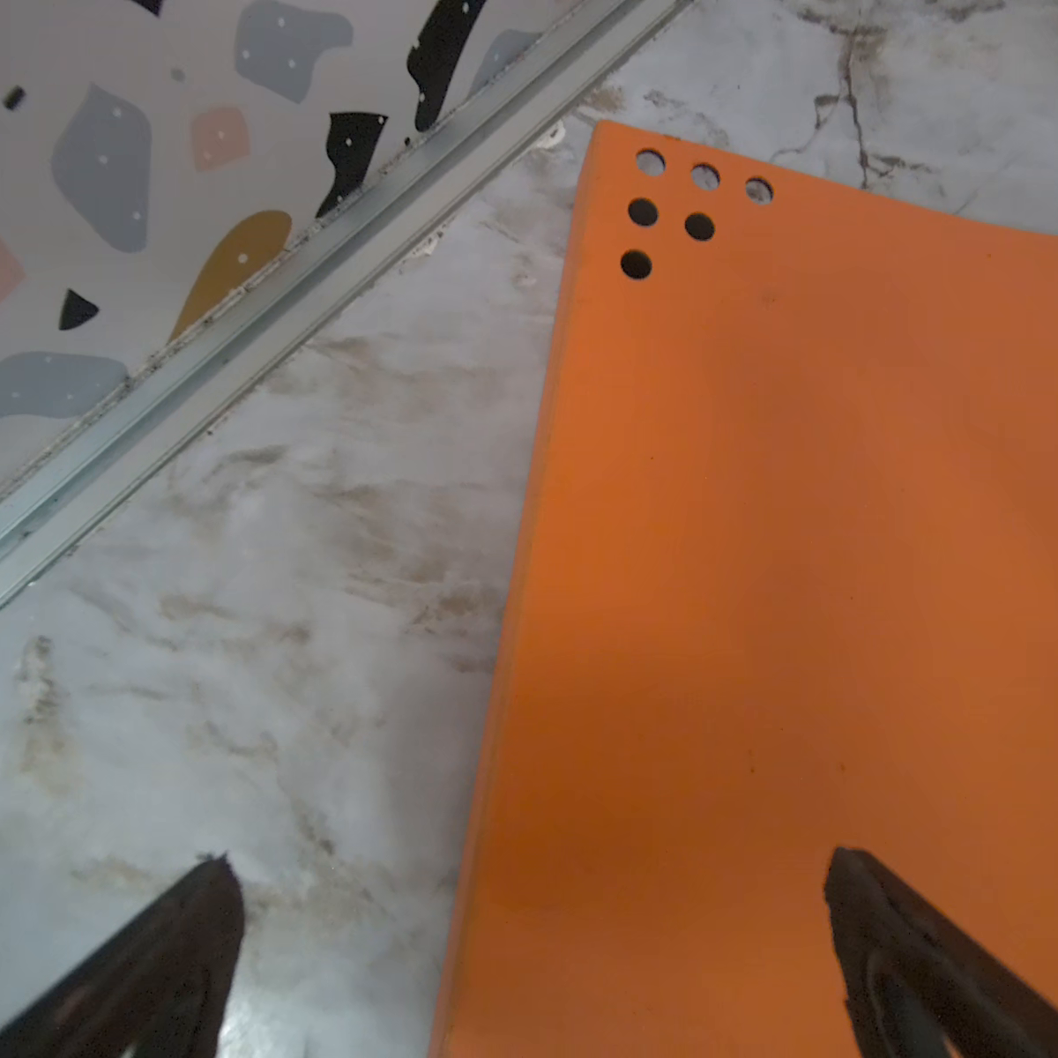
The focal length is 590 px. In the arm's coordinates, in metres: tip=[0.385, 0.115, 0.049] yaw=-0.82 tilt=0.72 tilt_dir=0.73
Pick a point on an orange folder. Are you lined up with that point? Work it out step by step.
Orange folder: pixel (955, 575)
Where the gripper would land if lowered straight down: (528, 864)
Offset right in the image ≈ 0.106 m
Offset up in the image ≈ 0.058 m
Image right, in the arm's axes = (cos(yaw), sin(yaw)) = (cos(-0.82), sin(-0.82)) = (0.682, -0.731)
Image up, in the arm's axes = (-sin(yaw), cos(yaw)) = (0.731, 0.682)
Move = offset right * image right + offset up * image up = 0.106 * (0.682, -0.731) + 0.058 * (0.731, 0.682) = (0.115, -0.038) m
Goal = tip + move = (0.385, 0.115) + (0.115, -0.038) = (0.500, 0.077) m
Length of the move = sqrt(0.115^2 + (-0.038)^2) = 0.121 m
Lined up (within 0.02 m)? 0.121 >= 0.02, so no
